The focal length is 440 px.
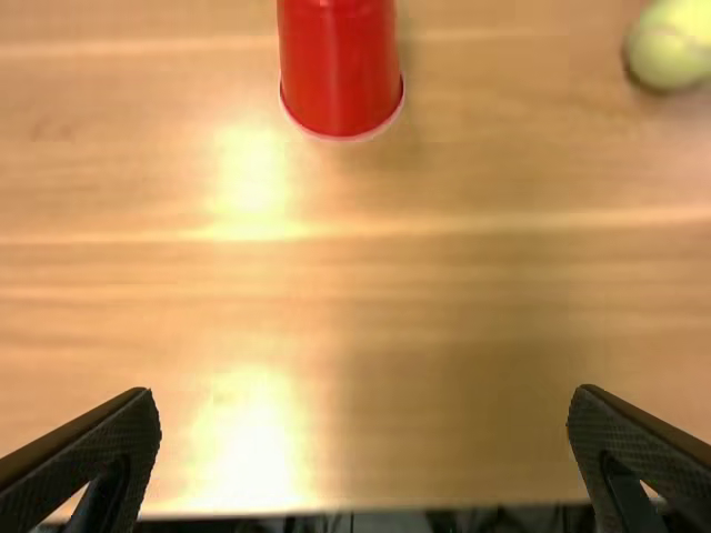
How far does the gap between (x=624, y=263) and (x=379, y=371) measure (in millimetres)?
187

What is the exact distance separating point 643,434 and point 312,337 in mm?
235

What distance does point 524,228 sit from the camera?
12.10 inches

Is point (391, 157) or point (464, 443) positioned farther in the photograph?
point (391, 157)

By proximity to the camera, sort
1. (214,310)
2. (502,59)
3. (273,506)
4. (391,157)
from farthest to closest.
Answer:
1. (502,59)
2. (391,157)
3. (214,310)
4. (273,506)

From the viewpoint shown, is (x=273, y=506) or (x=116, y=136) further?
(x=116, y=136)

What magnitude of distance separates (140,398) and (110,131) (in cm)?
31.7

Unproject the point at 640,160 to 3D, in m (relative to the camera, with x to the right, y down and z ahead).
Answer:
(0.210, -0.078, 0.321)

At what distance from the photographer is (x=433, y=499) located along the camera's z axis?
26.2 centimetres

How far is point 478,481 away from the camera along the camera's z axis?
0.867 ft

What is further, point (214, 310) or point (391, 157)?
point (391, 157)

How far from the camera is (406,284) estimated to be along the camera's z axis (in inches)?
11.67

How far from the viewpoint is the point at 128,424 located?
0.236ft

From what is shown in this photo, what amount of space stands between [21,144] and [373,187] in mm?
267

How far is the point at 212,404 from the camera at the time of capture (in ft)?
0.905

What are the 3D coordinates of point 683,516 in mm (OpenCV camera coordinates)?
(42, 33, 56)

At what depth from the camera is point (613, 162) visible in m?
0.321

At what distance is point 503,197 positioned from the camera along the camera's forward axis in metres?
0.314

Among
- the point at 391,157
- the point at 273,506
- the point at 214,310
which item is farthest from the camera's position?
the point at 391,157

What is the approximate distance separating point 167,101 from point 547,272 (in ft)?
1.016

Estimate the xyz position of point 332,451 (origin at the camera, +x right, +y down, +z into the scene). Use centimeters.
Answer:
(-1.7, 11.6, 26.9)

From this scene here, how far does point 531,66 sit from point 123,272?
1.130 feet

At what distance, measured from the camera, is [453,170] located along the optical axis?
0.319 meters
